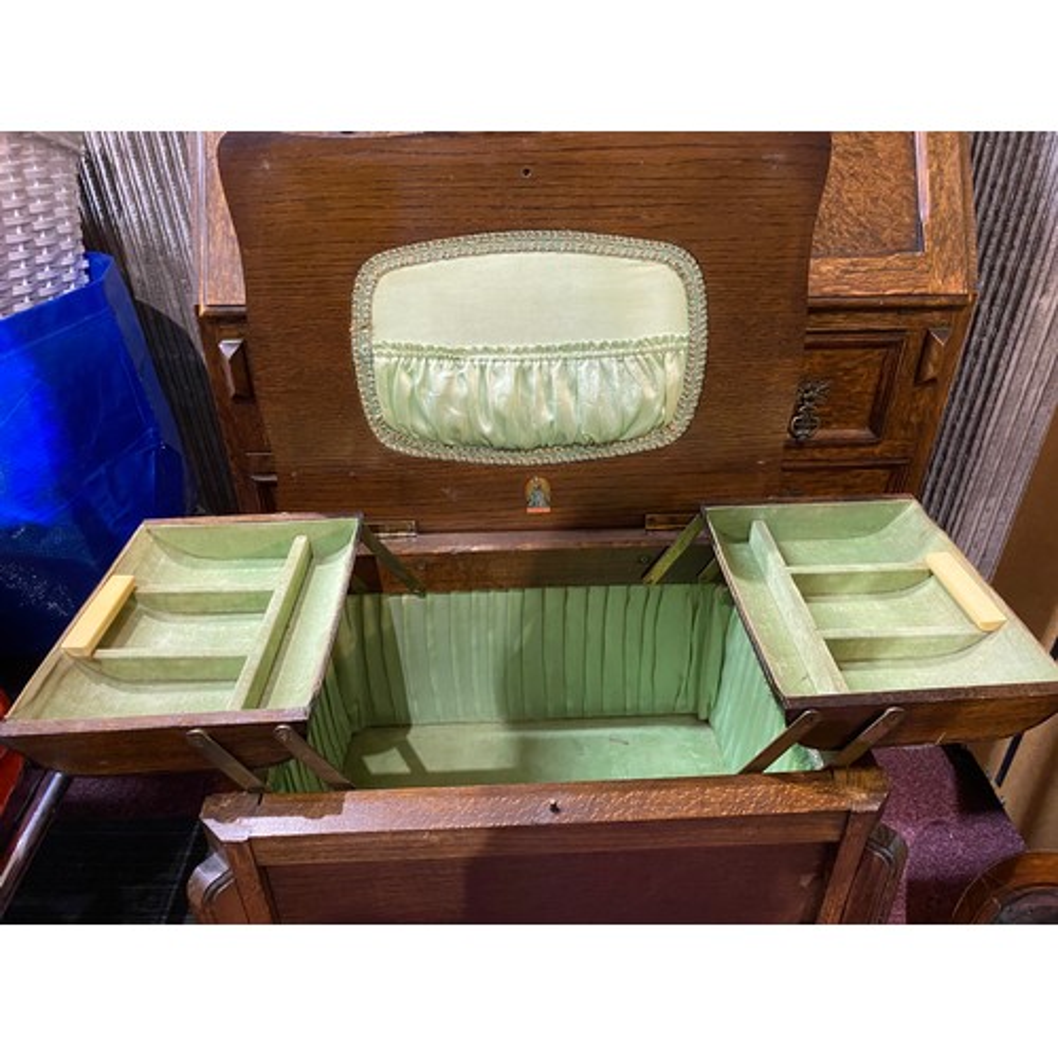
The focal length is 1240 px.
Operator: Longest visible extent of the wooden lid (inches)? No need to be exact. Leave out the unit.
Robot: 17
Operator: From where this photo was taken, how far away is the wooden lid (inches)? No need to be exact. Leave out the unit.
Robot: 36
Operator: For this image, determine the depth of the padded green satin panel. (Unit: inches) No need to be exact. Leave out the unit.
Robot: 39
